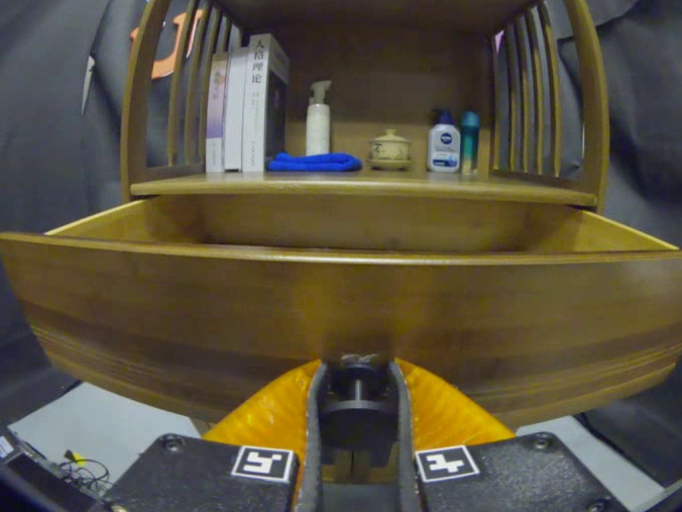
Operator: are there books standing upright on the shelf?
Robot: yes
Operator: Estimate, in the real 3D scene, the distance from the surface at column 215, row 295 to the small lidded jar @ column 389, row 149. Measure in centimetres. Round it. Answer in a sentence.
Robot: The vector from the surface at column 215, row 295 to the small lidded jar @ column 389, row 149 has a length of 47 cm.
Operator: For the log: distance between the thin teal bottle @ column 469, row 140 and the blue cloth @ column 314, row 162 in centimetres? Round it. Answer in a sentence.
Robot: As the crow flies, the thin teal bottle @ column 469, row 140 to the blue cloth @ column 314, row 162 is 31 cm.
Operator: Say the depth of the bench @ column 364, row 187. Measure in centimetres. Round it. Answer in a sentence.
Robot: The picture puts the bench @ column 364, row 187 at a depth of 30 cm.
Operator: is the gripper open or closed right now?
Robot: closed on the drawer knob
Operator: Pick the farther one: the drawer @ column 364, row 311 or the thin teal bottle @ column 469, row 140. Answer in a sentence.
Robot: From the camera's viewpoint, the farther of the drawer @ column 364, row 311 and the thin teal bottle @ column 469, row 140 is the thin teal bottle.
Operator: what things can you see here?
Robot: books, bottles, blue cloth, lidded cup, wooden drawer, gripper
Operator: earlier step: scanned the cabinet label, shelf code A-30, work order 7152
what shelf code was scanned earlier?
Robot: A-30
